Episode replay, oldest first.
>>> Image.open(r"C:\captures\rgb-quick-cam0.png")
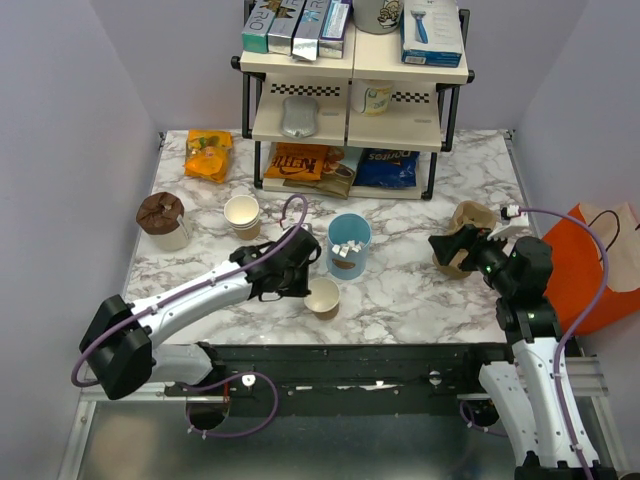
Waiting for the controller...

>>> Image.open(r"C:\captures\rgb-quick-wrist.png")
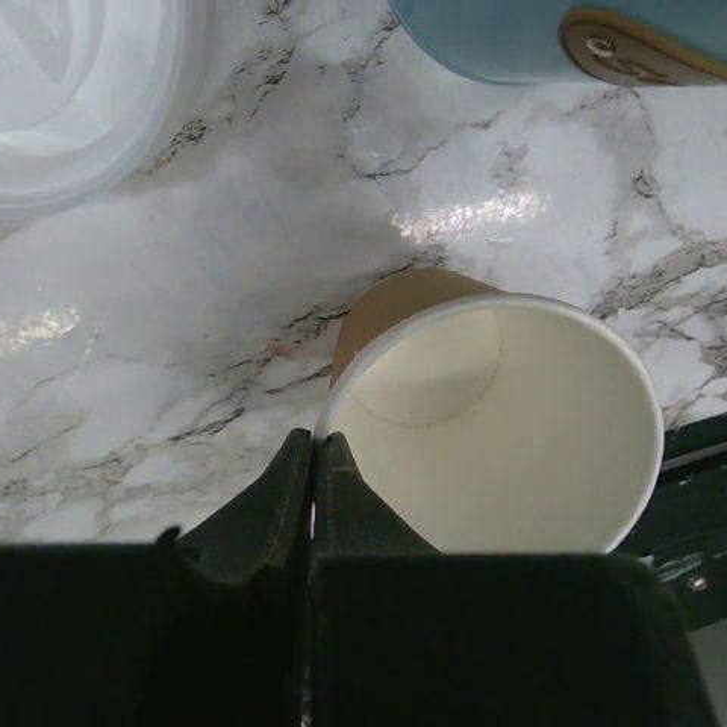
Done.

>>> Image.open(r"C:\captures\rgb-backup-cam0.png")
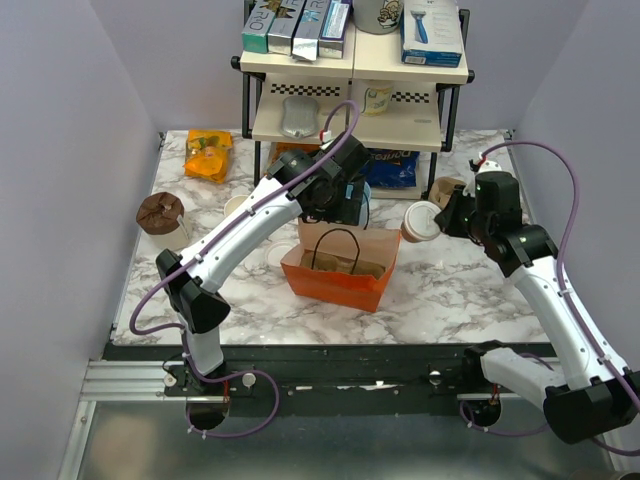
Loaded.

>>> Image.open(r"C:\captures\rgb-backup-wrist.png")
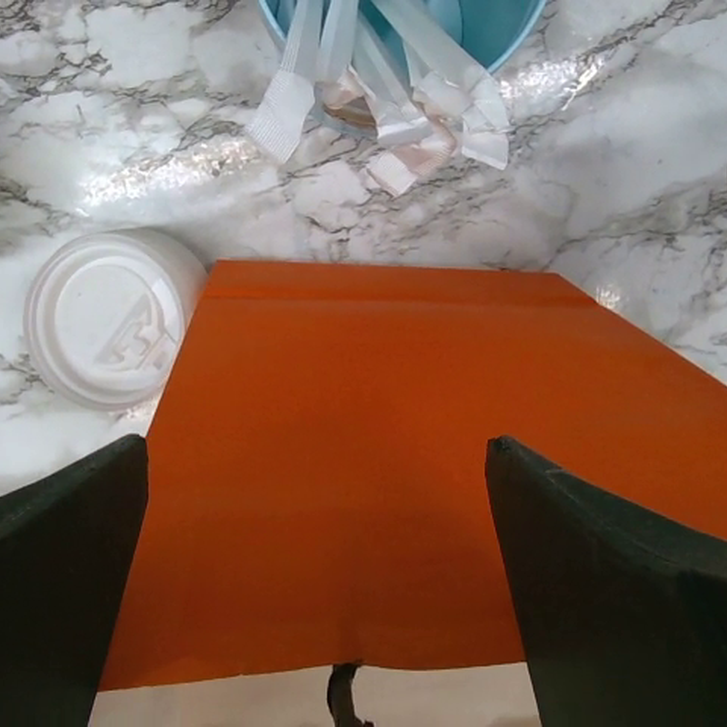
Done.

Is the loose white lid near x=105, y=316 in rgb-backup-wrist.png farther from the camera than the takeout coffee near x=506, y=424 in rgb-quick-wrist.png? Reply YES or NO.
YES.

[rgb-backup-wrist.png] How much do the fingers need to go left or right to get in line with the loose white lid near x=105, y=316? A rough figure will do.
Left 13 centimetres.

